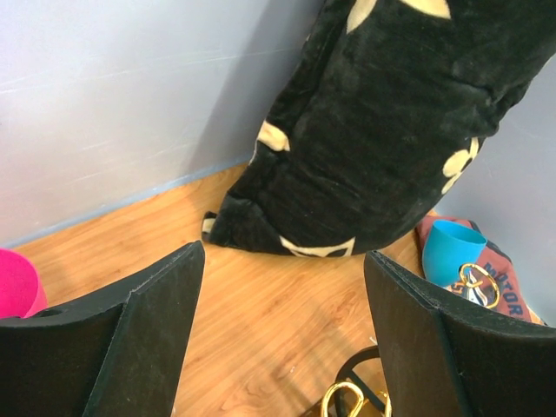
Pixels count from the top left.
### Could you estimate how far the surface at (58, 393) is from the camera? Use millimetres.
61 millimetres.

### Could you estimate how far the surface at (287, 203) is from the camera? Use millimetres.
489 millimetres.

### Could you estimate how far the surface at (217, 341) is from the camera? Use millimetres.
472 millimetres.

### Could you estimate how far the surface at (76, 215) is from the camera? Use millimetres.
490 millimetres.

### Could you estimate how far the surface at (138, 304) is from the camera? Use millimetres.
86 millimetres.

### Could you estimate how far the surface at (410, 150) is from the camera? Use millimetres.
409 millimetres.

